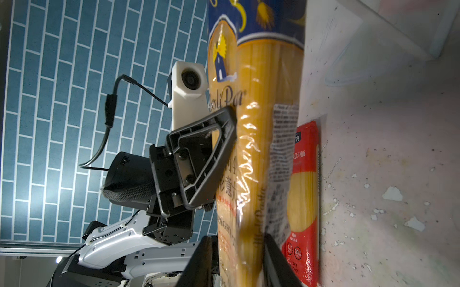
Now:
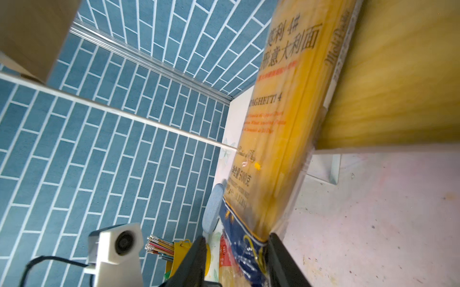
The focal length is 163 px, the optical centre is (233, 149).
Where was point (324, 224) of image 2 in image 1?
[404, 111]
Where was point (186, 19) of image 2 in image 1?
out of view
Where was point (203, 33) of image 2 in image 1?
out of view
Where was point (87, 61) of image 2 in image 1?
out of view
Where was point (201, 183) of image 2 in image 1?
hidden
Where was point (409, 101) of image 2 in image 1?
out of view
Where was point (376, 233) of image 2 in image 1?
out of view
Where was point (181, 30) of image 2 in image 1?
out of view
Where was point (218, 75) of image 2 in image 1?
out of view
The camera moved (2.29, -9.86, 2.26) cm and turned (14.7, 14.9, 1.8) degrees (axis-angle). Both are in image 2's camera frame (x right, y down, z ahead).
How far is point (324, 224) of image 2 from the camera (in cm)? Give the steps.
Same point in image 1: (404, 111)
Lens distortion: small, but non-square pixels can throw off triangulation
Estimated depth ≈ 24.8 cm
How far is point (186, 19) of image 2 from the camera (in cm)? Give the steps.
Same point in image 1: out of view, so can't triangulate
Estimated depth ≈ 42.7 cm
